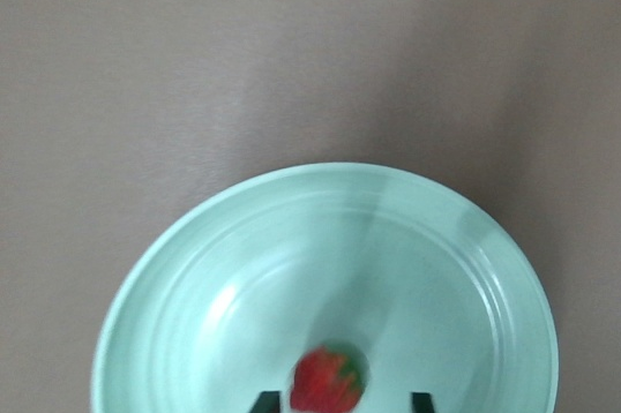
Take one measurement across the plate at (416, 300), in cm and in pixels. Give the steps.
True size: about 18.9 cm
Opposite edges: (99, 340), (555, 340)
Size in pixels = 555 - 99 = 456 px
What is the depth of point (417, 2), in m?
0.194
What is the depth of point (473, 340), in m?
0.213
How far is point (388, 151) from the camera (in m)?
0.202
